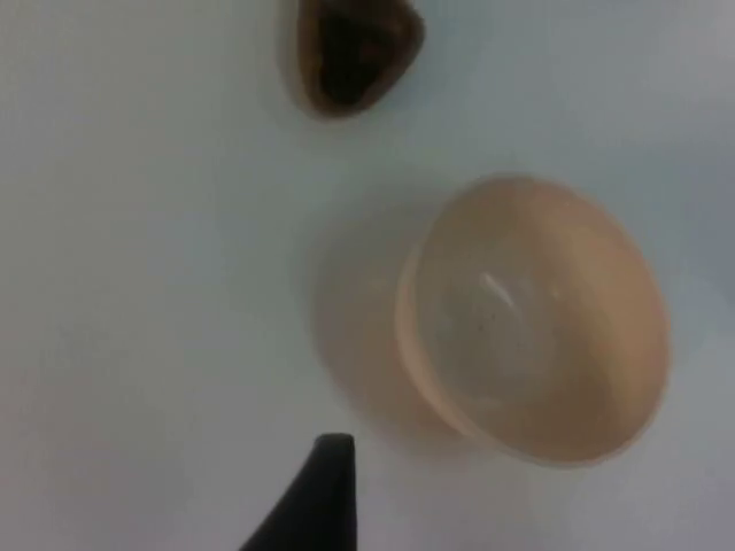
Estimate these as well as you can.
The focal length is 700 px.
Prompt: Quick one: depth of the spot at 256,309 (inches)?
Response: 14 inches

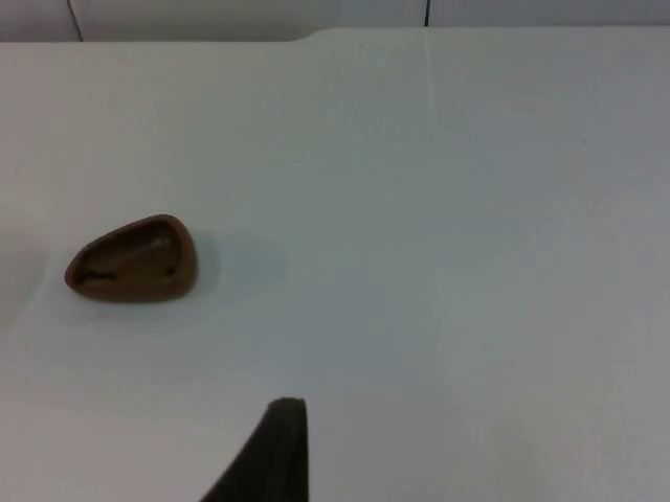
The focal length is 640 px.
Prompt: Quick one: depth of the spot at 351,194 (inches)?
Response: 22 inches

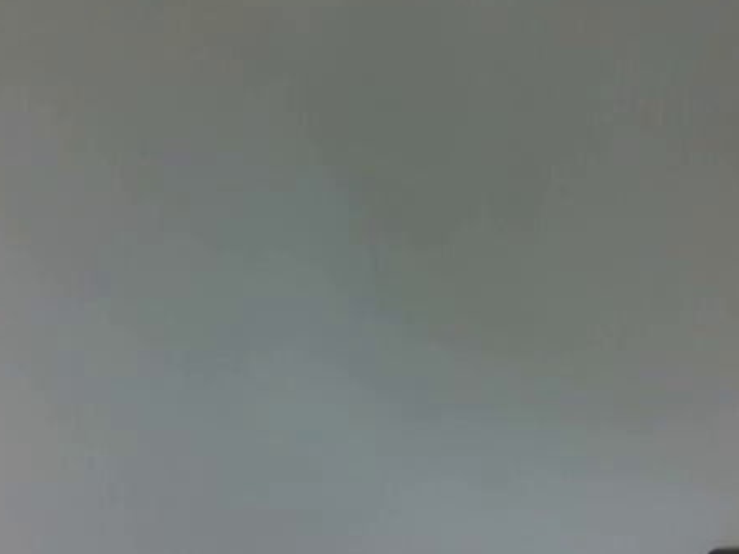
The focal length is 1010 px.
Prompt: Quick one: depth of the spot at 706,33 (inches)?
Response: 9 inches

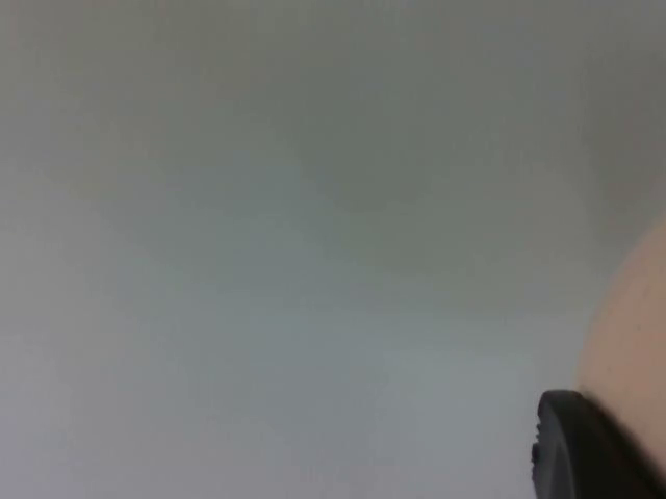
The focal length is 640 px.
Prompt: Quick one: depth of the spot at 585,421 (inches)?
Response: 4 inches

